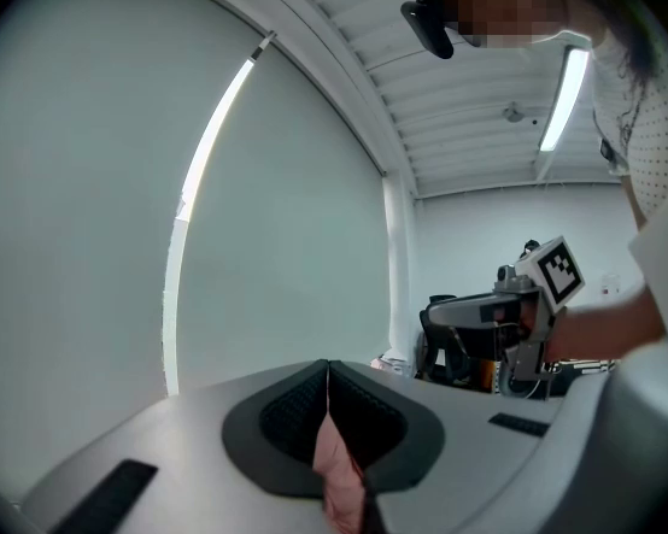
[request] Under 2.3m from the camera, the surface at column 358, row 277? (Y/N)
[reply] Y
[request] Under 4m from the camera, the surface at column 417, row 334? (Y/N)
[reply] Y
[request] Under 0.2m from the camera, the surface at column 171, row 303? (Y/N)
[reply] N
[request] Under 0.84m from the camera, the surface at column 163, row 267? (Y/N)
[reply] Y
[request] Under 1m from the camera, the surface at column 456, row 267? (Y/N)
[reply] N
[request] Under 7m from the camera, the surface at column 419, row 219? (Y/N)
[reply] Y
